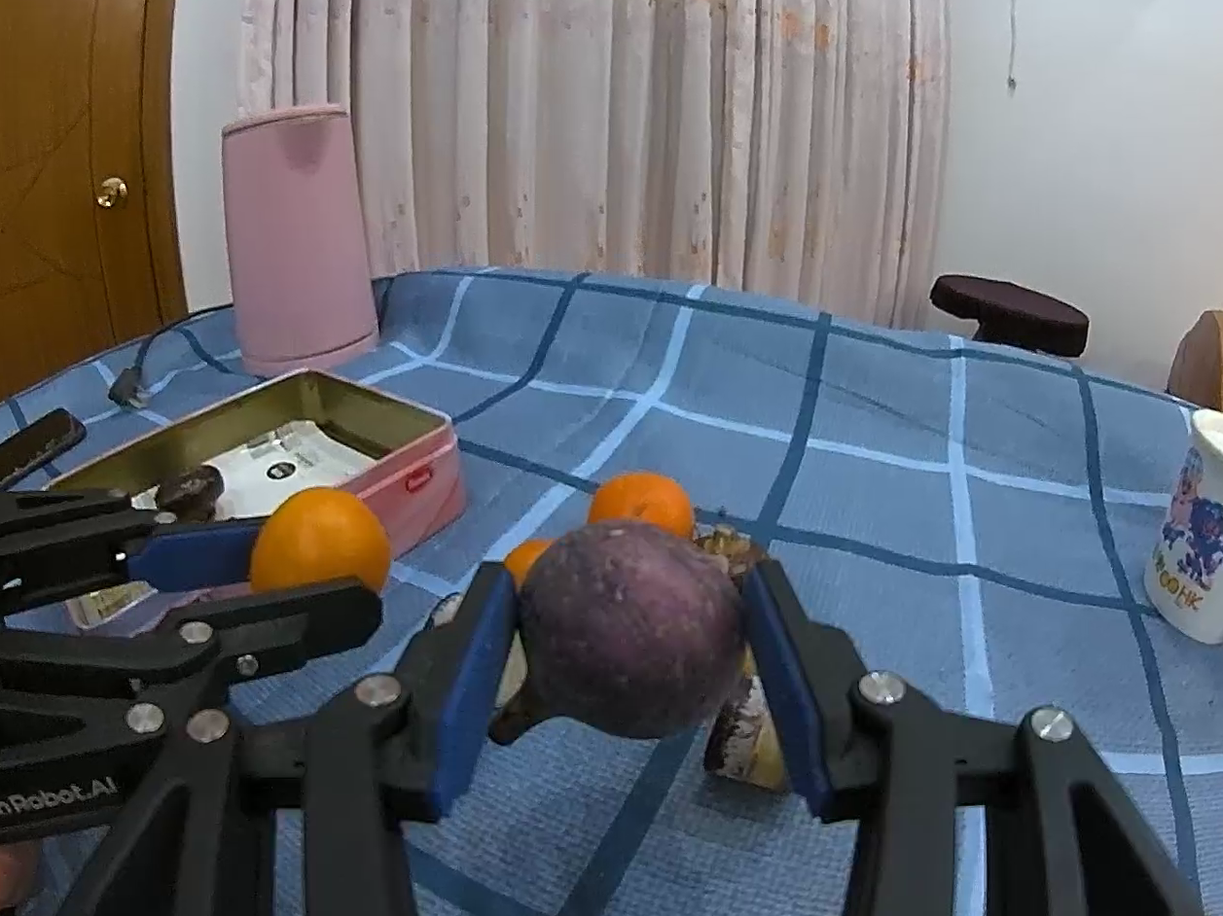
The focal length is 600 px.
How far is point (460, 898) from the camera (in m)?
0.121
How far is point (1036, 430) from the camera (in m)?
0.332
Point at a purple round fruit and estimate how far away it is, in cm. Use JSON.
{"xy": [629, 617], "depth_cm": 10.3}
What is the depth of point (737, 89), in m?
1.387
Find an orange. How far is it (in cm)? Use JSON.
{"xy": [321, 534], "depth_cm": 12.9}
